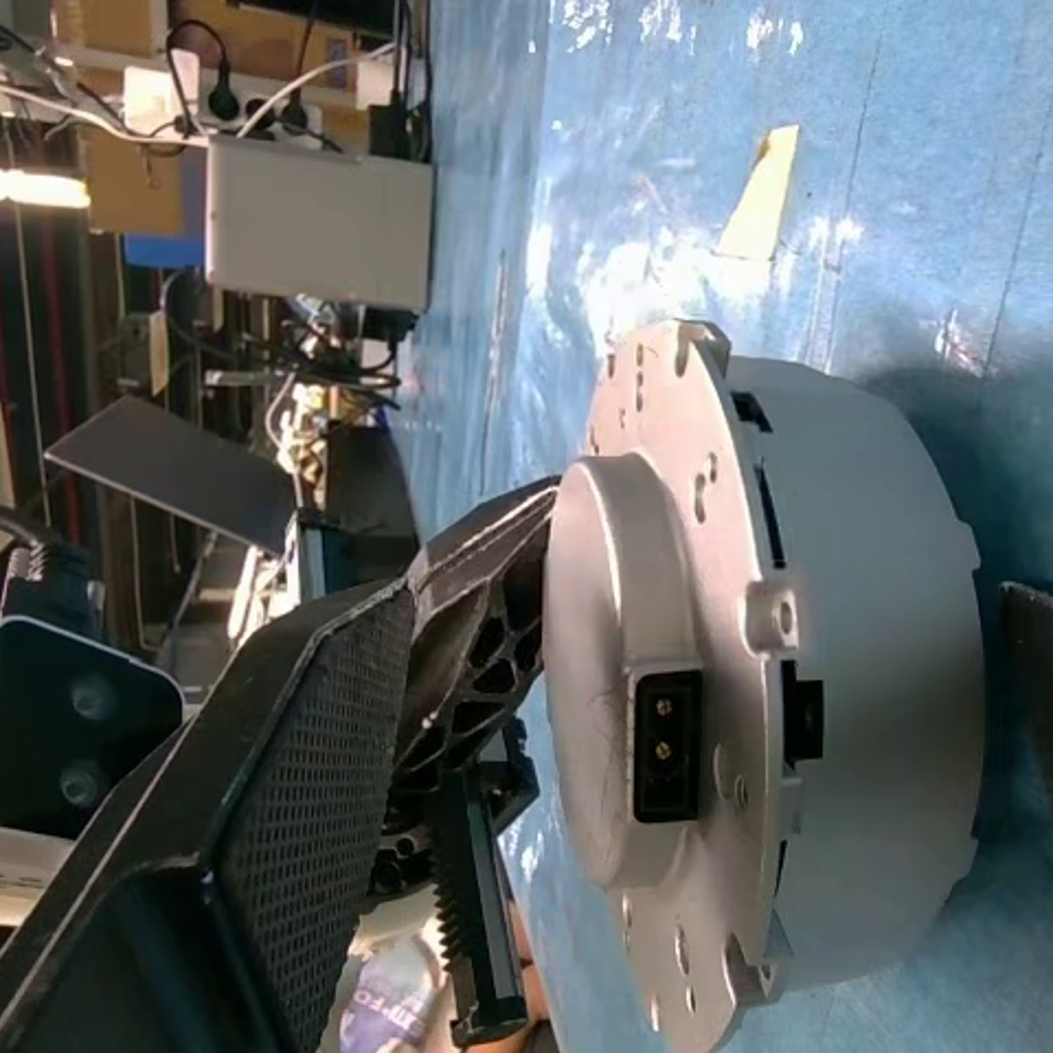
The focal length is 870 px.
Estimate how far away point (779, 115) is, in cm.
16.0
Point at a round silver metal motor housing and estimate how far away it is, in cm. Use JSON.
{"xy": [764, 635], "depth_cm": 8.1}
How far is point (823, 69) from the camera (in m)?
0.146
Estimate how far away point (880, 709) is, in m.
0.084
